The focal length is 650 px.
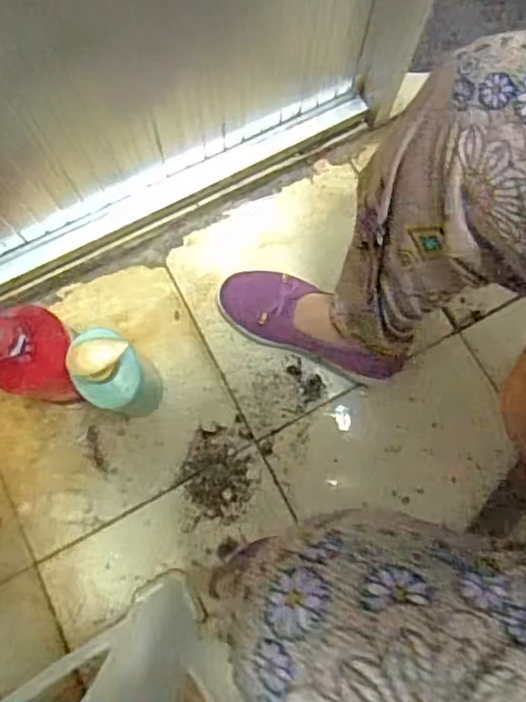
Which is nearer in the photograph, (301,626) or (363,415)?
(301,626)

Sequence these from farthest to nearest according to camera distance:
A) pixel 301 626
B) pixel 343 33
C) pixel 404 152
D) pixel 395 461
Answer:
pixel 395 461 → pixel 343 33 → pixel 404 152 → pixel 301 626

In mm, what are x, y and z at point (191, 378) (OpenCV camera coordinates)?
(-94, 33, 857)

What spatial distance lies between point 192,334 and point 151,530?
24.4 cm

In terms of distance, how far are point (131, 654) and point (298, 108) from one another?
25.83 inches

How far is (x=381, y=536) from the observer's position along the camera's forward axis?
385 millimetres

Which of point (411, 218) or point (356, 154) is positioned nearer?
point (411, 218)

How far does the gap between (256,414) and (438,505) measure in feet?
0.802

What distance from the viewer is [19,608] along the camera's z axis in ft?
2.685

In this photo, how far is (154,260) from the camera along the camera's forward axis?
88.1 centimetres

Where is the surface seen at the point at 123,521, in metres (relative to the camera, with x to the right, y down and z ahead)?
(-0.172, 0.204, 0.835)

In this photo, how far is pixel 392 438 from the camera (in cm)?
85.5

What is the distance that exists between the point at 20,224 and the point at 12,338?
0.217 meters

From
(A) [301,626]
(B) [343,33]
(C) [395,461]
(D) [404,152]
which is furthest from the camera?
(C) [395,461]

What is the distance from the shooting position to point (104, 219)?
2.685 ft

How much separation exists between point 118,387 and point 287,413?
26.1cm

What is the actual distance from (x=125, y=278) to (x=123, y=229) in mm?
73

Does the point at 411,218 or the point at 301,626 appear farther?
the point at 411,218

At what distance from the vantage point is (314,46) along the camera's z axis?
2.600 feet

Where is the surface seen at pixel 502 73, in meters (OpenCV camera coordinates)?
(0.156, -0.180, 0.405)

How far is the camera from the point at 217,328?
86.9 cm

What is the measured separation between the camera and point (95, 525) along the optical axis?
83.4 cm

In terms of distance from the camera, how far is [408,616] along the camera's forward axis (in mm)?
348
